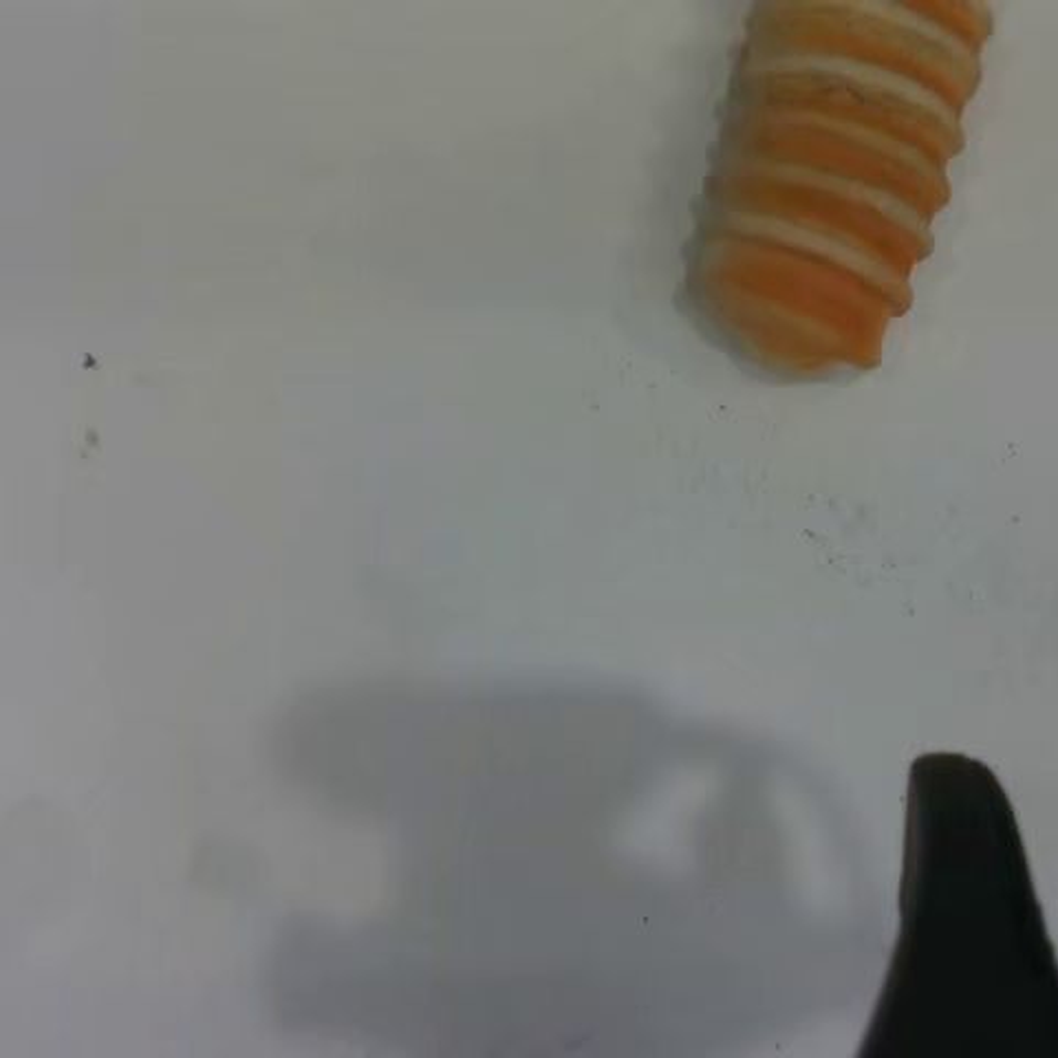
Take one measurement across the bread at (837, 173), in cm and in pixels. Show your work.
Actual size ~ 5.5 cm
Endpoints: (717, 143), (946, 202)
Apparent size = sqrt((946 - 717)**2 + (202 - 143)**2) = 236 px
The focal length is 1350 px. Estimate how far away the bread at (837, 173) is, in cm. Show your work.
Depth = focal length * actual size / apparent size = 1350 * 5.5 / 236 = 31.5 cm
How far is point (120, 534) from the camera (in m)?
0.322
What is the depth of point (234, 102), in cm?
34.5
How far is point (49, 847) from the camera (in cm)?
30.7
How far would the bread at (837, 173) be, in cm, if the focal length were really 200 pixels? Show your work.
Depth = focal length * actual size / apparent size = 200 * 5.5 / 236 = 4.7 cm
